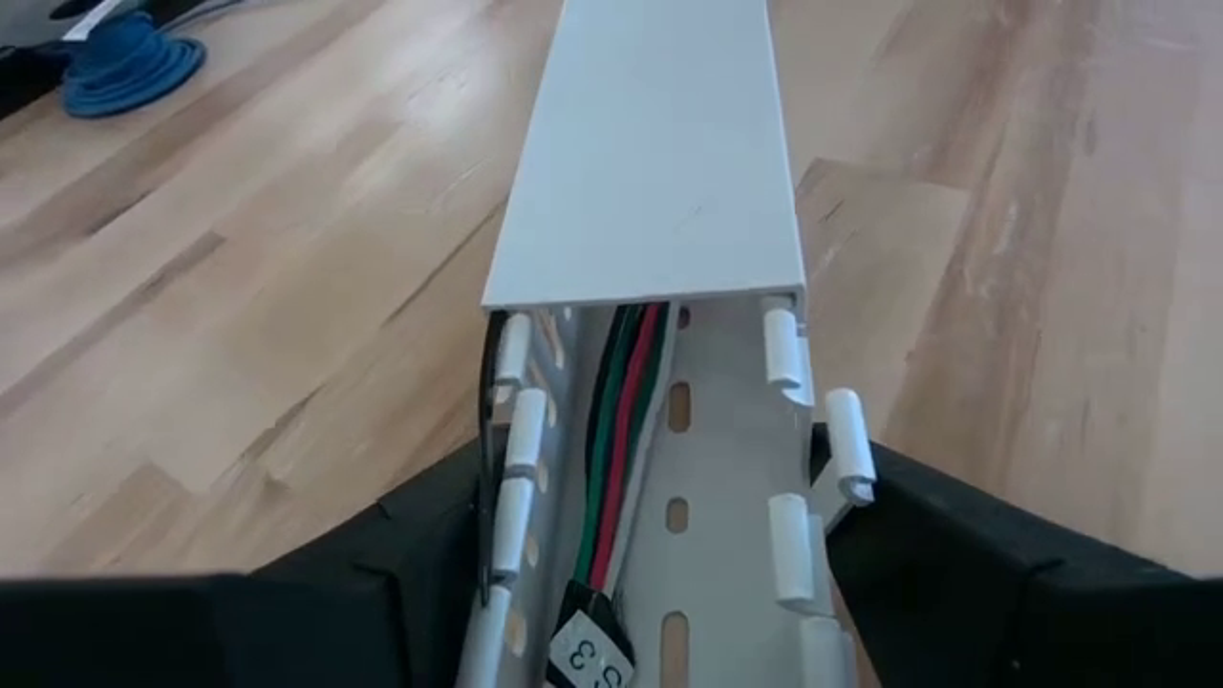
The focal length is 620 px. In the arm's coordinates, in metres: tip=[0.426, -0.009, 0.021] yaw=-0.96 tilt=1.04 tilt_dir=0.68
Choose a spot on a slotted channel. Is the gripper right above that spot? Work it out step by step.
Slotted channel: at (717, 555)
Spot straight below the gripper: (679, 502)
Offset right in the image ≈ 0.006 m
Offset up in the image ≈ -0.010 m
Image right, in the arm's axes = (cos(yaw), sin(yaw)) = (cos(-0.96), sin(-0.96)) = (0.574, -0.819)
Image up, in the arm's axes = (-sin(yaw), cos(yaw)) = (0.819, 0.574)
Move = offset right × image right + offset up × image up = 0.006 × (0.574, -0.819) + (-0.010) × (0.819, 0.574) = (-0.005, -0.011) m
New position = tip + move = (0.426, -0.009) + (-0.005, -0.011) = (0.421, -0.020) m
Distance to move = √((-0.005)² + (-0.011)²) = 0.012 m
Lined up (within 0.02 m)? 0.012 < 0.02, so yes
